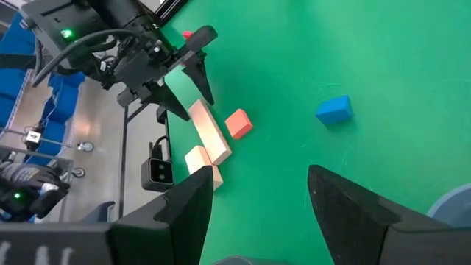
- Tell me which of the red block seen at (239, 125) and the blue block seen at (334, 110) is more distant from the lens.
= red block
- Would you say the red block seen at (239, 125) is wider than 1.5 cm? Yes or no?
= Yes.
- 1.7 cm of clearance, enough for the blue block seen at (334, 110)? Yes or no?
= No.
